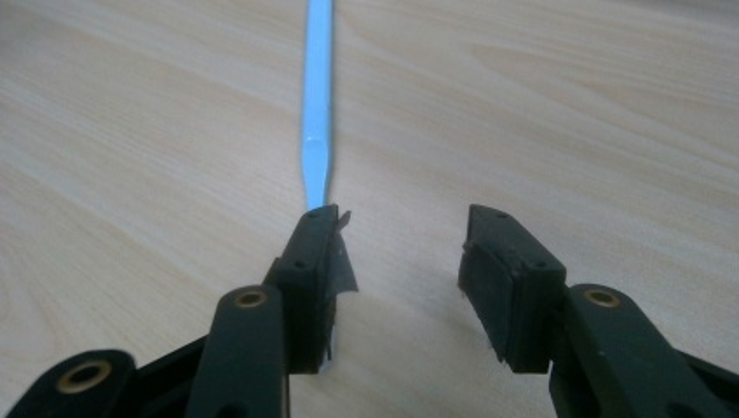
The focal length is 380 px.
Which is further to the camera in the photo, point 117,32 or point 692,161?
point 117,32

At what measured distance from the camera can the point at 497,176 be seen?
0.483ft

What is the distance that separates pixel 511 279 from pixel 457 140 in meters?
0.094

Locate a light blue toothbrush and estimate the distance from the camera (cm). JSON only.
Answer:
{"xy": [318, 96], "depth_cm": 16.7}

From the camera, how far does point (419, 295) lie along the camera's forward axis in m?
0.131

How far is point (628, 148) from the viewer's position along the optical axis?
14.6 cm

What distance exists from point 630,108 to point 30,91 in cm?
28.9

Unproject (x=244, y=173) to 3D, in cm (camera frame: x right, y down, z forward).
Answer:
(-5.3, -1.5, 16.1)

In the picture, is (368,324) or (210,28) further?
(210,28)

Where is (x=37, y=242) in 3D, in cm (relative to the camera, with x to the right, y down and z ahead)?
(-13.9, 1.4, 15.7)

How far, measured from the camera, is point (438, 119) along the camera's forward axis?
16.2 cm

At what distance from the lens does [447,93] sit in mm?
167

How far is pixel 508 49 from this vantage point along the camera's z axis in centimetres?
17.4

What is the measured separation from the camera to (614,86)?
0.159 metres

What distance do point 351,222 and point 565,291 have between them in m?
0.088

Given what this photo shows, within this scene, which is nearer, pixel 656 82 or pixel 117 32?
pixel 656 82

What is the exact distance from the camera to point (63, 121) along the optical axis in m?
0.186

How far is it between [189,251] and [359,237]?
6.8 cm
